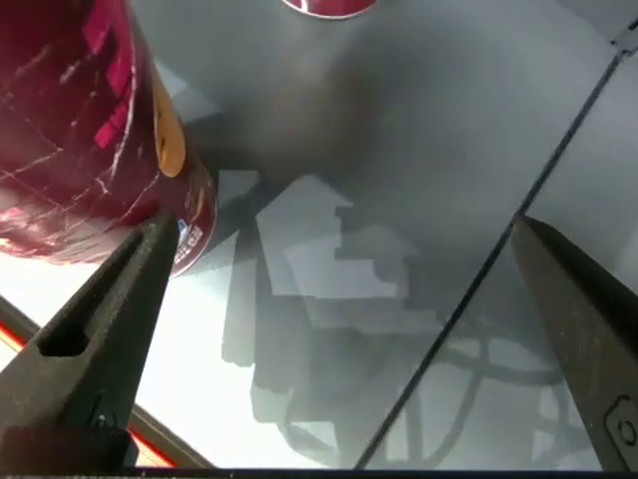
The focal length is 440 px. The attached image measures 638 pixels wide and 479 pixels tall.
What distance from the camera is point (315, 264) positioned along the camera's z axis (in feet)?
0.643

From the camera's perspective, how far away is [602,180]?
0.215 metres

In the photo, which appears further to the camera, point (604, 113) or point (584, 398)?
point (604, 113)

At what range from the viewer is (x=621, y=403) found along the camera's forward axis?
0.259 ft

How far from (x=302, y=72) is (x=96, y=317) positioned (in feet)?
0.542

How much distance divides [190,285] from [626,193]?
21.4cm

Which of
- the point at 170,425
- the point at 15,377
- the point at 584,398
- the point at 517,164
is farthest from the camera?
the point at 517,164

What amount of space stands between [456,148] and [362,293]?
0.281ft

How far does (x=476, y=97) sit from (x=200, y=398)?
0.193 metres

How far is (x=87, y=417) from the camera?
72 millimetres

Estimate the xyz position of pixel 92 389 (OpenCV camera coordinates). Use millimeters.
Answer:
(-39, 26, 74)

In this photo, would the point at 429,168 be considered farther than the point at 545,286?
Yes

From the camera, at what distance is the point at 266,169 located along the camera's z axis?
0.667 ft

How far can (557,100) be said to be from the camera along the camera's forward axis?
0.222 metres

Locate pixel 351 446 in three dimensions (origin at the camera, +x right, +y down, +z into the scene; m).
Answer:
(0.013, 0.087, 0.182)

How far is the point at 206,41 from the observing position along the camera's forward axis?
210mm

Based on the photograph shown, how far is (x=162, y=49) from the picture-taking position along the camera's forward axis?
20.7cm

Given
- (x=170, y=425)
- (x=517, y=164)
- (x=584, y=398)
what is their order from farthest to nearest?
1. (x=517, y=164)
2. (x=170, y=425)
3. (x=584, y=398)

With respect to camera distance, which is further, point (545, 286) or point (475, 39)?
point (475, 39)

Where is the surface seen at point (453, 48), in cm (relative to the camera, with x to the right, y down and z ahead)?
(6.9, -9.8, 22.4)

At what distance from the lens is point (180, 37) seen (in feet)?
0.684

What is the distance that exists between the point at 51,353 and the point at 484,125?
0.206 meters

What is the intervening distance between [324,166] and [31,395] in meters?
0.158
